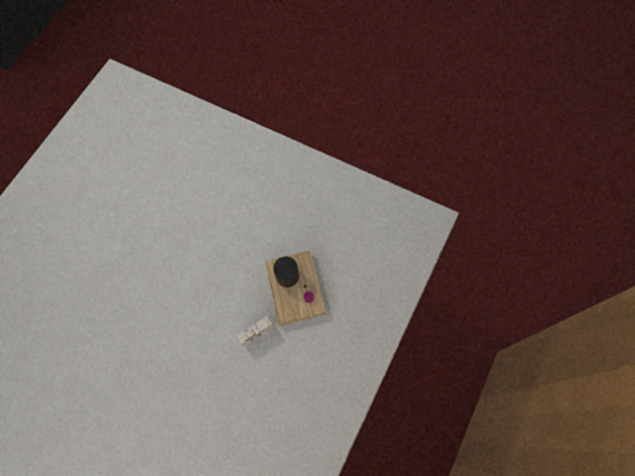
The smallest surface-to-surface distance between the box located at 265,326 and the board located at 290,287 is 0.9 centimetres.
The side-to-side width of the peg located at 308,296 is 1.7 centimetres.
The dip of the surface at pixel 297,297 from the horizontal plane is 0 deg.
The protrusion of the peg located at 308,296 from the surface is 1.0 centimetres.
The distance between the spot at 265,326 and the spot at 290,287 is 8.0 centimetres.
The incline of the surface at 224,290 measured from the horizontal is 0 deg.
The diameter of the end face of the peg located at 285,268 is 4.0 centimetres.
